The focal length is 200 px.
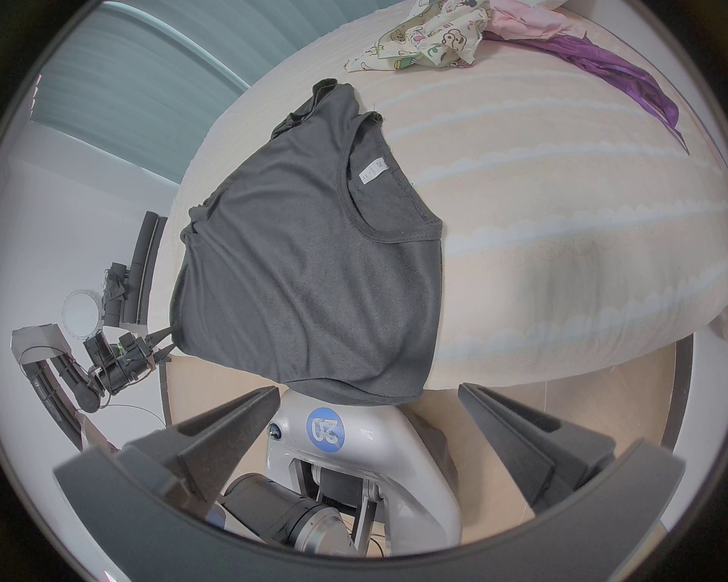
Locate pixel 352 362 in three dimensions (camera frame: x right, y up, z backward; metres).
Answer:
(-0.010, -0.060, -0.164)

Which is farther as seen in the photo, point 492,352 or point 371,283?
point 371,283

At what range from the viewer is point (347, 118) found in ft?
0.68

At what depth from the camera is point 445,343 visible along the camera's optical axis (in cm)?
13.5

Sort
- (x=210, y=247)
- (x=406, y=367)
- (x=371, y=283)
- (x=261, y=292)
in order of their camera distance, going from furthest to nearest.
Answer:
(x=210, y=247) → (x=261, y=292) → (x=371, y=283) → (x=406, y=367)

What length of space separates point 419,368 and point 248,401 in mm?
115

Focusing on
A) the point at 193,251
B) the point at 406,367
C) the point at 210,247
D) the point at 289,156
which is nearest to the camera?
the point at 406,367

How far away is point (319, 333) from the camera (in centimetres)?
17.8

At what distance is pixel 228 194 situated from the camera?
1.137 feet

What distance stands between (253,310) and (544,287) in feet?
0.97

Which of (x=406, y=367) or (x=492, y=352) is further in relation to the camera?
(x=406, y=367)

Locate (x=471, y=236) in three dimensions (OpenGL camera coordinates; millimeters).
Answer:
(84, 43, -137)

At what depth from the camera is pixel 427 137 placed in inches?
6.63

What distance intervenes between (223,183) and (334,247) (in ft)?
1.34

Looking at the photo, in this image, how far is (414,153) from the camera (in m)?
0.17

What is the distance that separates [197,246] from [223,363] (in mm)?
302

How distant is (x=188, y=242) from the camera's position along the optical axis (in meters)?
0.40

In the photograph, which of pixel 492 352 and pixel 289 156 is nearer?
pixel 492 352

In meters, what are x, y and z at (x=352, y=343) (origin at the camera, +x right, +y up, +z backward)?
(-0.009, -0.044, -0.164)

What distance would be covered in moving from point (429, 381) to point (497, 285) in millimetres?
86

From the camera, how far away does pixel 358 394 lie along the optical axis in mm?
158

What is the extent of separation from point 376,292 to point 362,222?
0.07m

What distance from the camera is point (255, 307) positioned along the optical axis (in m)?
0.23
